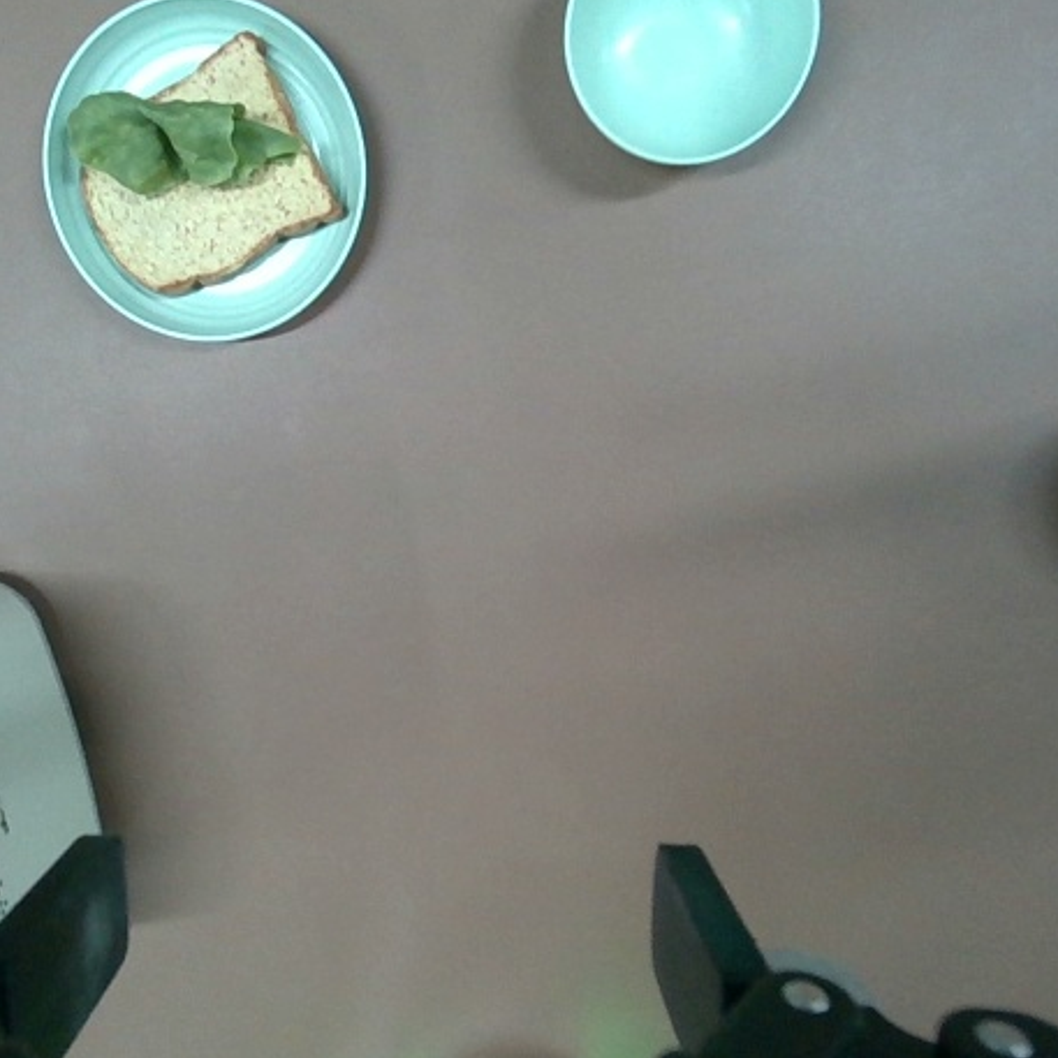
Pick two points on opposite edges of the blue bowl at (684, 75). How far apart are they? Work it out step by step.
Actual size ≈ 12.7 cm
Opposite edges: (570, 76), (806, 76)
Size in the image = 806 - 570 = 236 px
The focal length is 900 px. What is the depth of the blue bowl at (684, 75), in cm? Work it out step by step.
Distance from the camera = focal length × actual size / size in the image = 900 × 12.7 / 236 = 48.4 cm
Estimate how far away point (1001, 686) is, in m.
0.604
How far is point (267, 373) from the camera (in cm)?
58.7
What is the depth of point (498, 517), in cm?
59.9
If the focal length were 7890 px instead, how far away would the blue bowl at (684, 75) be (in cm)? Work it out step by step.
Distance from the camera = focal length × actual size / size in the image = 7890 × 12.7 / 236 = 424.6 cm
